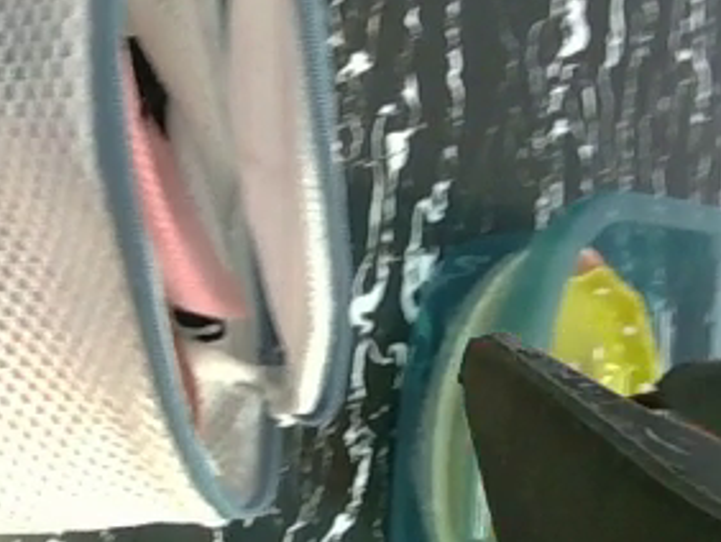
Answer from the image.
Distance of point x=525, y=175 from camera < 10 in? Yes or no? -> no
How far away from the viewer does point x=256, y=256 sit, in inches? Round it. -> Close to 11 in.
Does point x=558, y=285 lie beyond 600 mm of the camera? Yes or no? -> no
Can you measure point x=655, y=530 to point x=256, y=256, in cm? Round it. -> It comes to 19 cm.
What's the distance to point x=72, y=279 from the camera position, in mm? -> Close to 184 mm.
